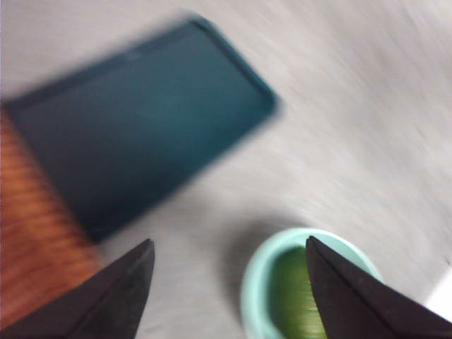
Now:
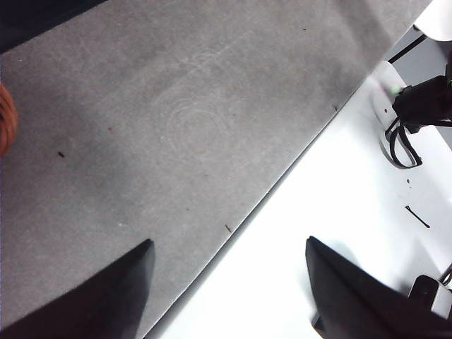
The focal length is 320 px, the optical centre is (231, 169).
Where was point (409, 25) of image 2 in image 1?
out of view
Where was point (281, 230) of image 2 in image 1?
out of view
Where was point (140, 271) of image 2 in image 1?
on the gripper
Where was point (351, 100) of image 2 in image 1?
out of view
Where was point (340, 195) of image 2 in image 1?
out of view
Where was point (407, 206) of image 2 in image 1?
out of view
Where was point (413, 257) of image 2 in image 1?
out of view
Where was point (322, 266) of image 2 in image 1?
on the gripper
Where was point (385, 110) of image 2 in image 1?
out of view
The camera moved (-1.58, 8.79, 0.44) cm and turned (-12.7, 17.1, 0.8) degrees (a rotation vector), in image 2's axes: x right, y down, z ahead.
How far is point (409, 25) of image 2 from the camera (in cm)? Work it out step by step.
Same point in image 1: out of view, so can't triangulate
Estimated depth ≈ 53.4 cm
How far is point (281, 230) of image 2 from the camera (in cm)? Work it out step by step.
Same point in image 1: out of view, so can't triangulate
Estimated depth ≈ 34.3 cm
